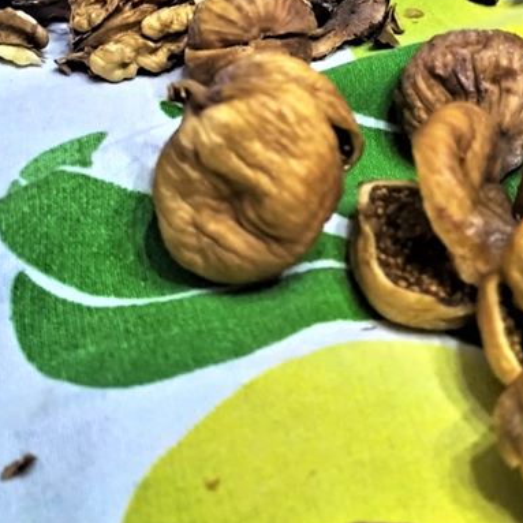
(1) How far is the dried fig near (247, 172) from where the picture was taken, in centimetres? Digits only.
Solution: 32
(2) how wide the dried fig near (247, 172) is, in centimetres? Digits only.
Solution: 4
